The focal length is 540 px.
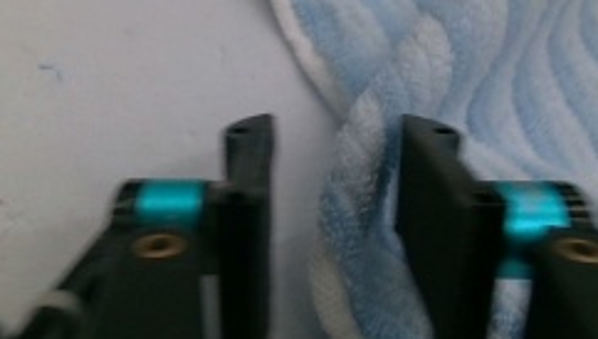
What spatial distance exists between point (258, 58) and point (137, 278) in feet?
0.291

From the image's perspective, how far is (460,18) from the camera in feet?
0.429

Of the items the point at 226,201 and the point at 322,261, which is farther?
the point at 322,261

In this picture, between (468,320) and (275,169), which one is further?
(275,169)

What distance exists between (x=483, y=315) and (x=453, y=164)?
0.022 meters

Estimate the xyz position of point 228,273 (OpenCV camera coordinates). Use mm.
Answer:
(-10, 14, 74)

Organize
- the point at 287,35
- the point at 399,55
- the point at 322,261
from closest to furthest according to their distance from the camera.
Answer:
1. the point at 322,261
2. the point at 399,55
3. the point at 287,35

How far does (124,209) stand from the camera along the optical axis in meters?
0.075

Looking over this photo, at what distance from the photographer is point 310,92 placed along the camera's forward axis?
135mm

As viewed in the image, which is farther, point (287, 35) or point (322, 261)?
point (287, 35)

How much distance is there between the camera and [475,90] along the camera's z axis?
0.133 metres

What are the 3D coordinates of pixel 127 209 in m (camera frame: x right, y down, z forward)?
(-0.024, 0.005, 0.075)

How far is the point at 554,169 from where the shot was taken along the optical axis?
129 mm

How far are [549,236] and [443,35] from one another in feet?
0.218

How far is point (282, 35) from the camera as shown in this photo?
145mm

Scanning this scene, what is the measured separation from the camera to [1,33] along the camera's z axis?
0.424 feet

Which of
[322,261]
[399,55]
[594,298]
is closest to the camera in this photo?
[594,298]

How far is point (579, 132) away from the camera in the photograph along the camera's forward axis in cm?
13.8

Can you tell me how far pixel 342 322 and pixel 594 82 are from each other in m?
0.114

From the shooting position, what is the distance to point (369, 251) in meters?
0.100

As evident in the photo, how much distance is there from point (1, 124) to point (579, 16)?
16.8 cm

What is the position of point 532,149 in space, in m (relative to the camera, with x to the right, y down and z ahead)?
(0.056, -0.005, 0.130)

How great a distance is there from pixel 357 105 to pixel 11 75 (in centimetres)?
8.2
